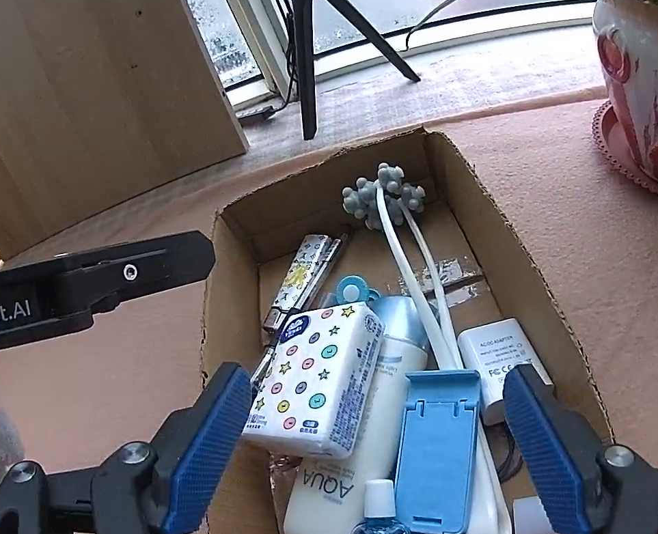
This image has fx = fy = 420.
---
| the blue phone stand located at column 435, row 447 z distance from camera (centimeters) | 17.1 |
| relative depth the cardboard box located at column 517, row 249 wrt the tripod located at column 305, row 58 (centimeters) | -20.2 |
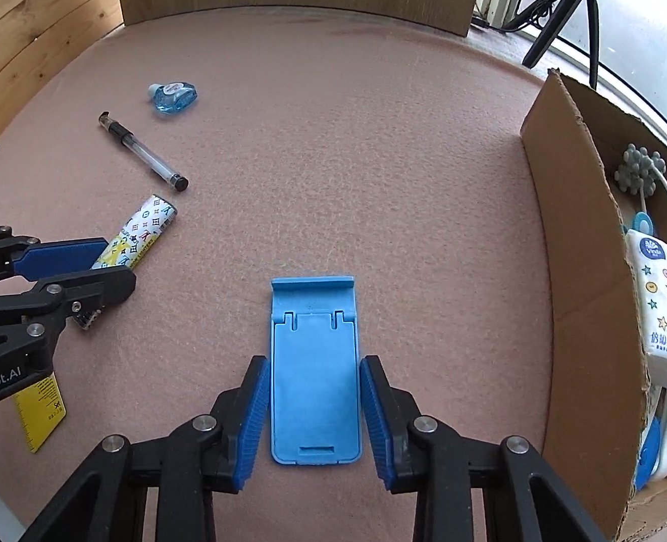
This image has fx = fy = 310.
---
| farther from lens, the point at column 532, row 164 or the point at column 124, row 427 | point at column 532, row 164 |
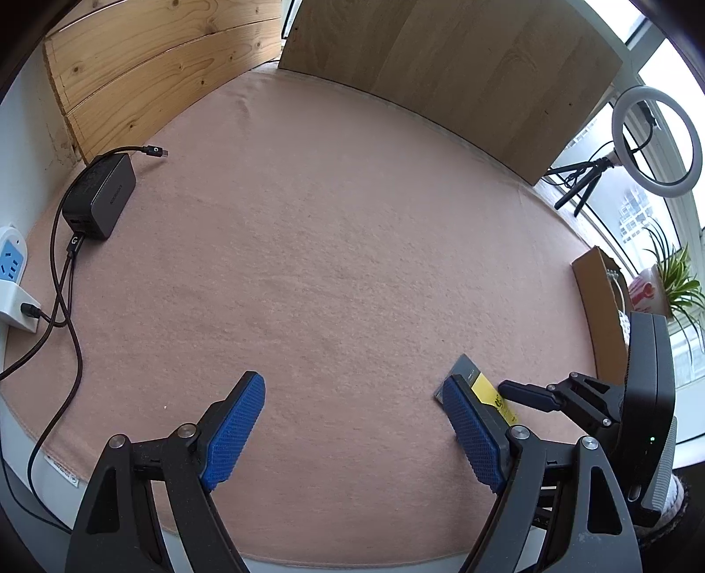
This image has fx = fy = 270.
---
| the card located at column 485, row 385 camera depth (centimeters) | 20.2 |
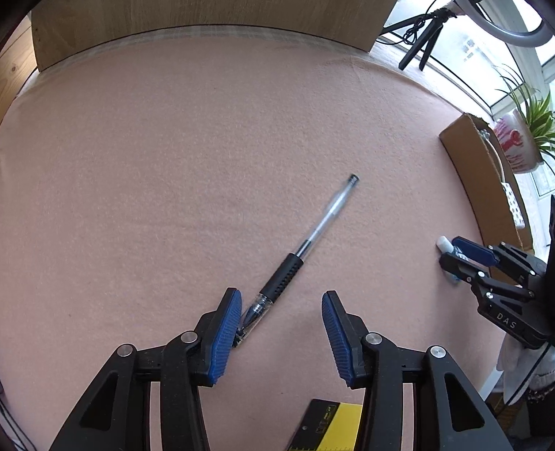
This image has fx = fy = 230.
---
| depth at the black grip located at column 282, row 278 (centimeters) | 13.3 |
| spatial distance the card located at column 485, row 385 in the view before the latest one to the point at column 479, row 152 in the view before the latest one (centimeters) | 40.8 |
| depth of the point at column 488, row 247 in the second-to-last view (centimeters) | 27.7 |
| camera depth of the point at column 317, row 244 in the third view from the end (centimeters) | 14.6 |
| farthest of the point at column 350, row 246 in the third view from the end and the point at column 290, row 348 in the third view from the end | point at column 350, row 246 in the third view from the end |
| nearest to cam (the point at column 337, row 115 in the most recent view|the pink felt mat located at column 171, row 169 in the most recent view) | pink felt mat located at column 171, row 169 in the most recent view |
